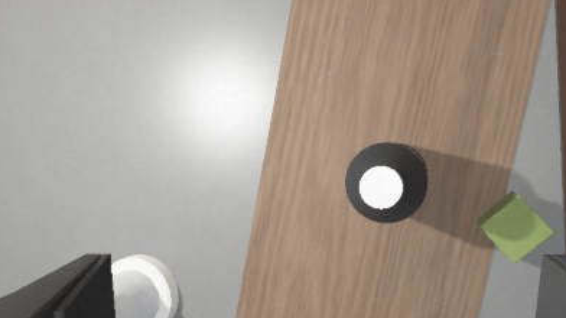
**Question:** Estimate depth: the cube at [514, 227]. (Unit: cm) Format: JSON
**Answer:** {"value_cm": 46.9}

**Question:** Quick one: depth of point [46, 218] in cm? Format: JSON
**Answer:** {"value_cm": 64.2}

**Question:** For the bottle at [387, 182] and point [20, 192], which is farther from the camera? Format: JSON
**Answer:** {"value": "point [20, 192]"}

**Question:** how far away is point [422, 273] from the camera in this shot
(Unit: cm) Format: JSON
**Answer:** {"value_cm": 53.1}

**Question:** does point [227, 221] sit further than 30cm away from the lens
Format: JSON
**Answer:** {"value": true}

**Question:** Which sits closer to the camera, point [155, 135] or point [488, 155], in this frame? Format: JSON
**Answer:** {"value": "point [488, 155]"}

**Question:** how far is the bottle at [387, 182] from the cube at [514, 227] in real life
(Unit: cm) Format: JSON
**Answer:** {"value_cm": 15.5}

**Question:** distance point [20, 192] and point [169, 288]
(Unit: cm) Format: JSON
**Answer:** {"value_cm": 22.7}

